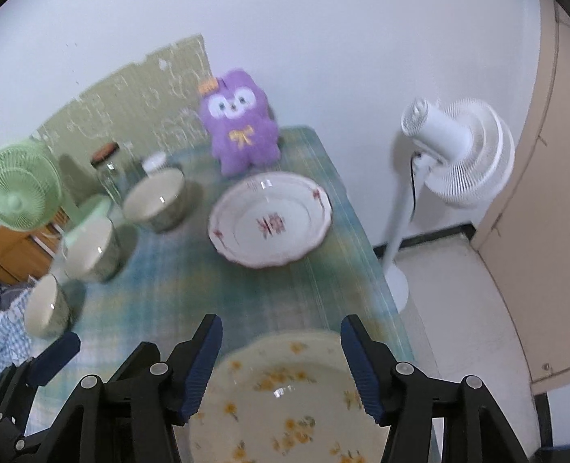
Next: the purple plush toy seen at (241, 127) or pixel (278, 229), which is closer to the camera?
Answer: Pixel (278, 229)
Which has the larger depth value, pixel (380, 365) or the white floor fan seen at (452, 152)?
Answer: The white floor fan seen at (452, 152)
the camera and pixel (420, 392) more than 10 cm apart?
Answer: No
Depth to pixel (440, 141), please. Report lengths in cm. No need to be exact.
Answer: 43 cm
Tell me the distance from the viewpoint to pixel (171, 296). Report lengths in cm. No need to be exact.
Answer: 32 cm
